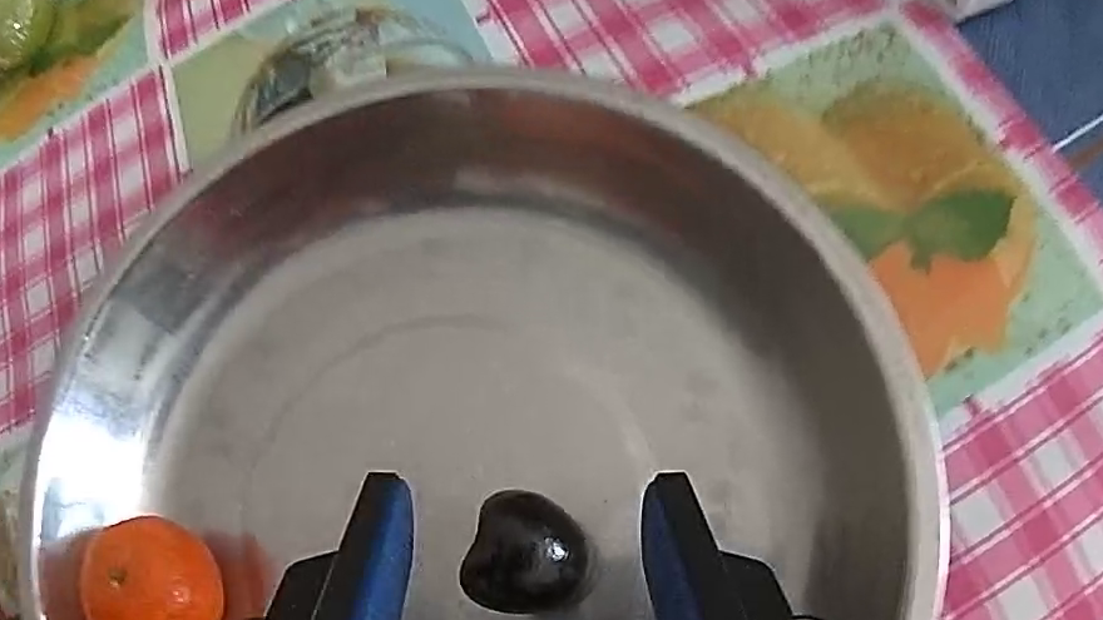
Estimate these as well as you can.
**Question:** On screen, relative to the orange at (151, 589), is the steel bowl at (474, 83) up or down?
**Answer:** Up.

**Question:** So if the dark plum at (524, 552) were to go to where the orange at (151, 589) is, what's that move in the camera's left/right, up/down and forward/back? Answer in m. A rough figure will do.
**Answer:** Left: 0.09 meters, then down: 0.02 meters, then forward: 0.00 meters.

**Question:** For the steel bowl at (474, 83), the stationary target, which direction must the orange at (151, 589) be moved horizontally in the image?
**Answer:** Right.

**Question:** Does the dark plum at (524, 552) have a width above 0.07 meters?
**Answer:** Nope.

